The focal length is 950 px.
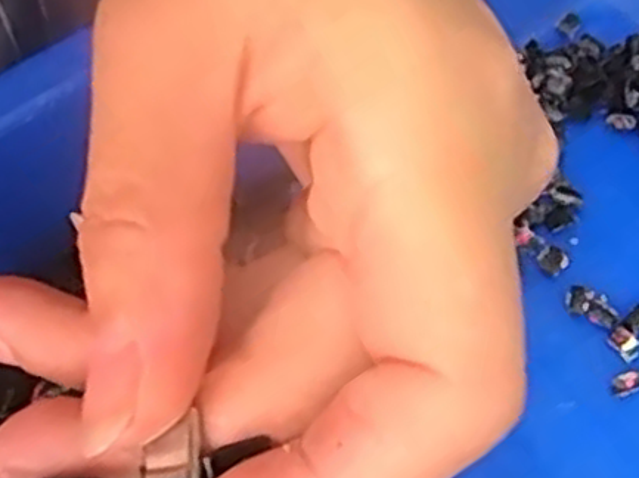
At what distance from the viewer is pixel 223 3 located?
5.07 inches

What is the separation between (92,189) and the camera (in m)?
0.128

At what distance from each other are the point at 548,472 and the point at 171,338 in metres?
0.140

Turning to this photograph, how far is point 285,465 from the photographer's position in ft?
0.362

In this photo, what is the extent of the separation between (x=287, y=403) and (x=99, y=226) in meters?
0.033

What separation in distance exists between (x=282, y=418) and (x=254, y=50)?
48 millimetres

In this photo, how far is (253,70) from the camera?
0.423 feet

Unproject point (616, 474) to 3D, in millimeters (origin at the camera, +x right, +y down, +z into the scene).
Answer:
(74, 59, 227)

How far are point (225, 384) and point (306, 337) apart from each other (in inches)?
0.49

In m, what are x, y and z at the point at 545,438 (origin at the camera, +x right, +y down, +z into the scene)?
(0.057, 0.051, 0.232)

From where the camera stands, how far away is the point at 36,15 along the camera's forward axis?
256mm

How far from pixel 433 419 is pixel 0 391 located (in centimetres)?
15.5

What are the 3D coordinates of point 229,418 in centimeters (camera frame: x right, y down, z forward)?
(-1.2, 2.3, 12.3)

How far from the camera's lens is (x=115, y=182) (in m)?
0.125

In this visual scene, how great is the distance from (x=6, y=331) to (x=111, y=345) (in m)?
0.032

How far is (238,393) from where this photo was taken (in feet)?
0.405

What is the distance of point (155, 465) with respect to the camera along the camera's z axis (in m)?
0.124

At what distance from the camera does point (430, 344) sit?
106 mm
